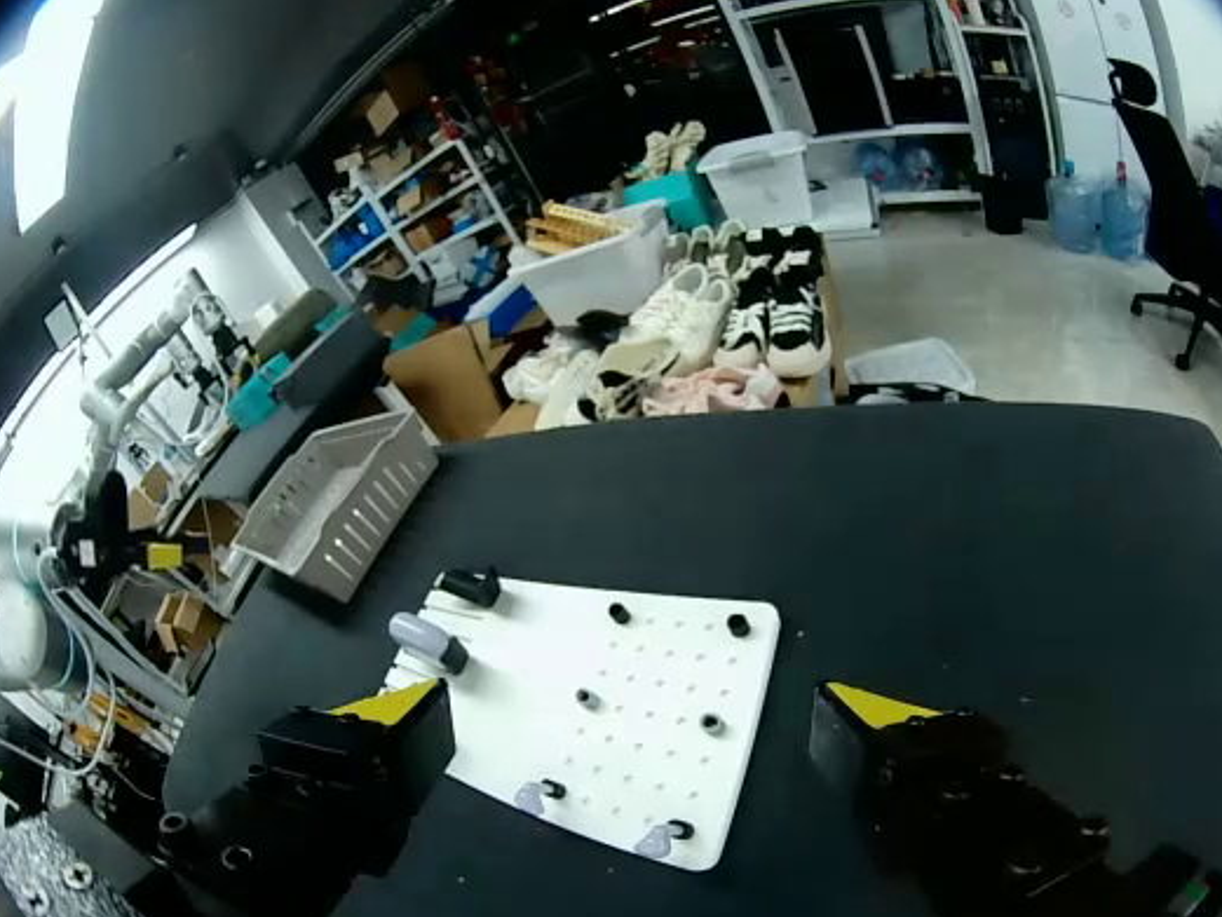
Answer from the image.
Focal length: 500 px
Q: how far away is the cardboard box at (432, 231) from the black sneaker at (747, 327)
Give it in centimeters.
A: about 352.8 centimeters
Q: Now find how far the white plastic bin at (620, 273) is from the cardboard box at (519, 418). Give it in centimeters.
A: about 44.2 centimeters
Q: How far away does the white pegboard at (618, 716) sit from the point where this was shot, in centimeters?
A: about 27.2 centimeters
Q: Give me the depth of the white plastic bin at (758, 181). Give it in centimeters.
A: about 108.6 centimeters
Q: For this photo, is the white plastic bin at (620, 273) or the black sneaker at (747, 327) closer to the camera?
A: the black sneaker
